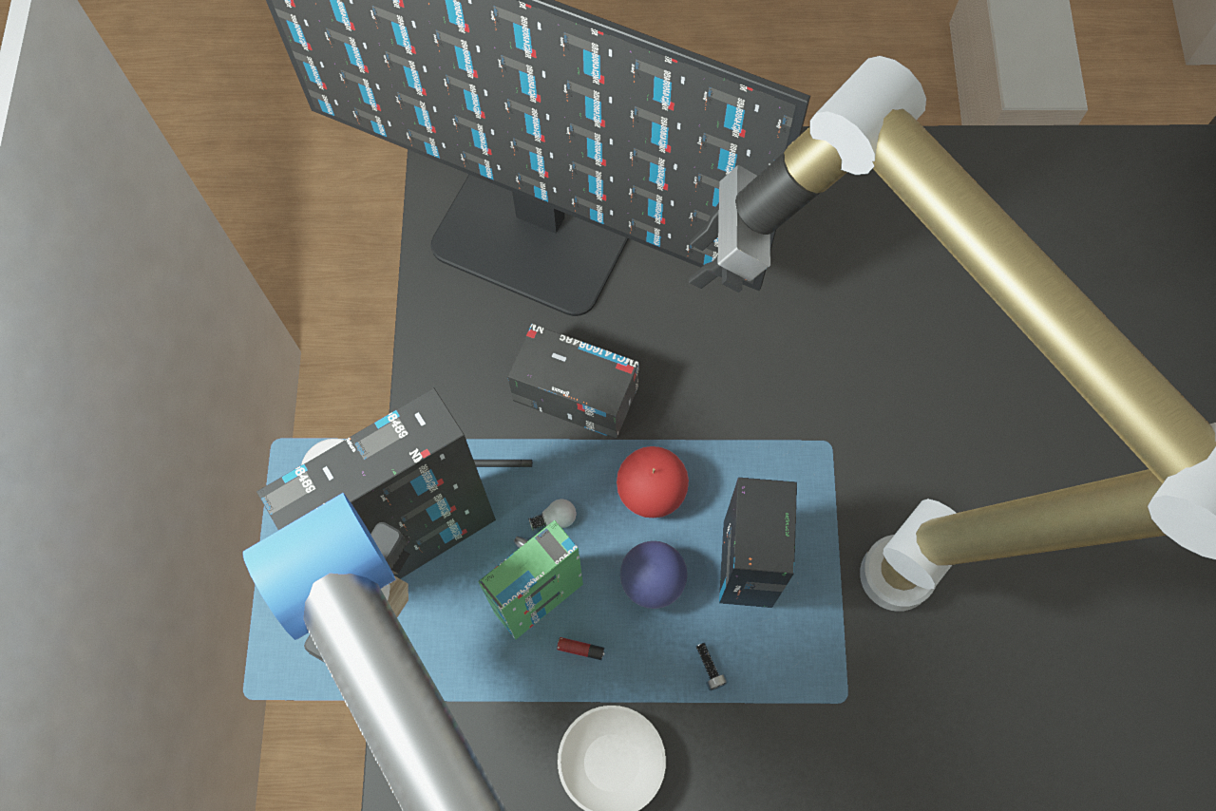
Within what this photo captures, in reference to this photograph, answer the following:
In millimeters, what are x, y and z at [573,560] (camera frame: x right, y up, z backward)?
(-35, -155, -1177)

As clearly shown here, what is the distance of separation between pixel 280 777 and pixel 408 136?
3.769 ft

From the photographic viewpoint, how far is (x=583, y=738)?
1.238m

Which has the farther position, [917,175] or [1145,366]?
[917,175]

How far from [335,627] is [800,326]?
0.783m

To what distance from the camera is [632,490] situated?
50.35 inches

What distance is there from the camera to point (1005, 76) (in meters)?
2.168

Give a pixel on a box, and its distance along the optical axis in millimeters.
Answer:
(395, 480), 1055 millimeters

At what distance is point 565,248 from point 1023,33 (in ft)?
4.033

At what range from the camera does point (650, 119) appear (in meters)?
1.120

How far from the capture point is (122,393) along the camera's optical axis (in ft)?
4.670

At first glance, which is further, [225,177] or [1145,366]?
[225,177]

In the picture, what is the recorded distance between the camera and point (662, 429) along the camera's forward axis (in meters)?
1.371

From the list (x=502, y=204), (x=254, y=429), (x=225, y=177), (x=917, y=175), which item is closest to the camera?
(x=917, y=175)

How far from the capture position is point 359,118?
1.383 metres

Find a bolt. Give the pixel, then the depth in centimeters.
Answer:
[711, 669], 125.7 centimeters

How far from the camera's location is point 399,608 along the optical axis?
1074 millimetres

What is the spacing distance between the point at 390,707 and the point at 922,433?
80.1 cm

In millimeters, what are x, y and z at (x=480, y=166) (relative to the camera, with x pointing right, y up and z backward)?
(-147, 276, -1359)
